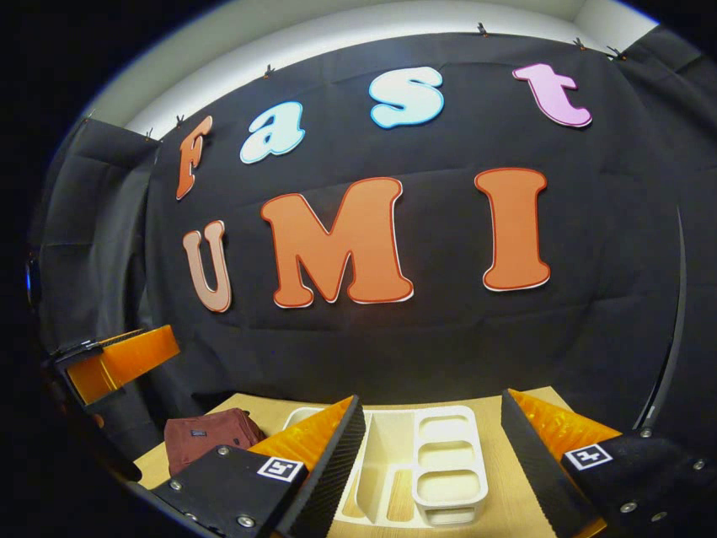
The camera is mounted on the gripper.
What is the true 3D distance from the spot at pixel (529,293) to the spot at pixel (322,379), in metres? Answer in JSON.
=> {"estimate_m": 0.637}
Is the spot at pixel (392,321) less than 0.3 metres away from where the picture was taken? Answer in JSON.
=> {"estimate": false}
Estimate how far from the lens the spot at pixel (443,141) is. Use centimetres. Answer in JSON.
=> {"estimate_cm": 56.6}
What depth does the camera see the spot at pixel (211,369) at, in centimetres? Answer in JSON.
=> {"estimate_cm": 87.1}
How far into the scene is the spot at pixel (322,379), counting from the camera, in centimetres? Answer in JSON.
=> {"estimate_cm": 73.9}
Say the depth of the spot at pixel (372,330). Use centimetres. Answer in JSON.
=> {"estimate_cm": 66.1}
